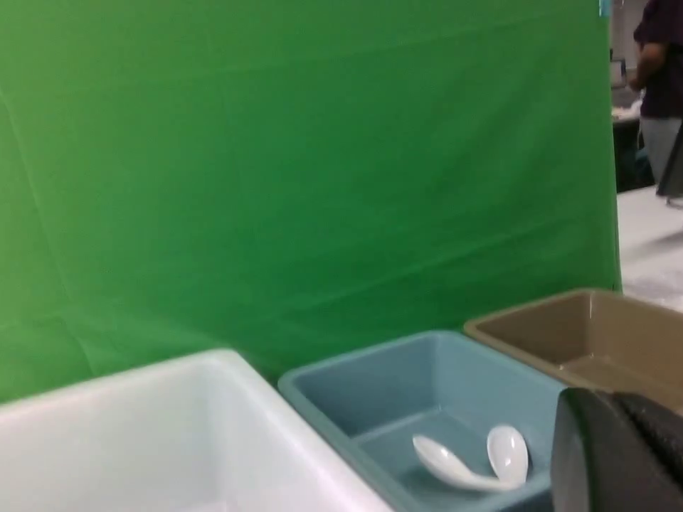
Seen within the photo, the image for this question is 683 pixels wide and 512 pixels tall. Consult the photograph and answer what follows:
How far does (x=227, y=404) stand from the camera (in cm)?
58.3

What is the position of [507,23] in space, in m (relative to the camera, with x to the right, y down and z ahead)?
(0.195, -0.273, 0.753)

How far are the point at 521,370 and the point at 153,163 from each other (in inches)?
16.48

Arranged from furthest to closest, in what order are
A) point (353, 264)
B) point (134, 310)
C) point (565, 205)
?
1. point (565, 205)
2. point (353, 264)
3. point (134, 310)

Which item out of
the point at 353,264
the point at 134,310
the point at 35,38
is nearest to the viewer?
the point at 35,38

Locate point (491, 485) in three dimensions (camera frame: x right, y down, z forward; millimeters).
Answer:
(141, 216, 600)

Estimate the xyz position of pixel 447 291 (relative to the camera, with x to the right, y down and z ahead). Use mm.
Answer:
(132, 45, 796)

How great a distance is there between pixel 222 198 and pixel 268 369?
0.20 m

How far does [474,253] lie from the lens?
2.631 ft

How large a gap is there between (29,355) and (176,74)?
11.44 inches

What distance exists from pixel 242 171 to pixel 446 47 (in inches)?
10.81

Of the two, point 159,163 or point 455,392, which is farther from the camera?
point 455,392

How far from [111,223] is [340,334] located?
0.913 feet

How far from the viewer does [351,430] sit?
72.8 cm

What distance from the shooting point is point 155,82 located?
0.60 m

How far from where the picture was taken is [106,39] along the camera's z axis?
0.57 m

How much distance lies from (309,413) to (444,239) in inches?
11.17

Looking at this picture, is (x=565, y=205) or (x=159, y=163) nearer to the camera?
(x=159, y=163)

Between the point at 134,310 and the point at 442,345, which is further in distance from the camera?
the point at 442,345

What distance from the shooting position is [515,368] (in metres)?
0.67

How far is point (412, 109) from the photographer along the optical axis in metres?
0.72

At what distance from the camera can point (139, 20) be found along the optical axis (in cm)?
58.3

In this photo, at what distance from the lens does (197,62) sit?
0.61 m
